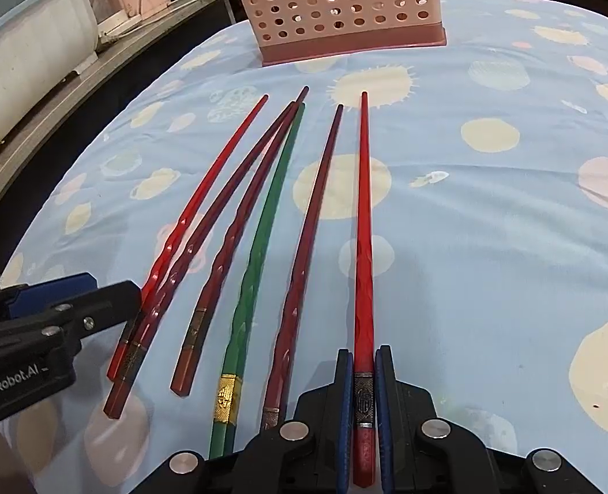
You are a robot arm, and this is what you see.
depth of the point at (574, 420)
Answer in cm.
8.5 cm

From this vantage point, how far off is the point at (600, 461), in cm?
7.1 cm

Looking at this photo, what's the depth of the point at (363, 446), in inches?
4.0 in

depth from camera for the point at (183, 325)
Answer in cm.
16.3 cm

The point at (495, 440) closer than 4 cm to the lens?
no

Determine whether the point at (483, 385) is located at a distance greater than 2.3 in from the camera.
yes

